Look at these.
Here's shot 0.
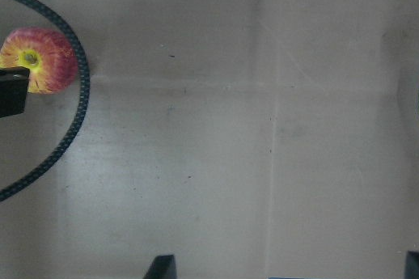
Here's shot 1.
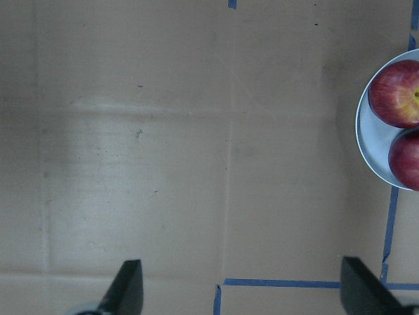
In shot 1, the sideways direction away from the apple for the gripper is left.
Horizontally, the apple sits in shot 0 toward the left.
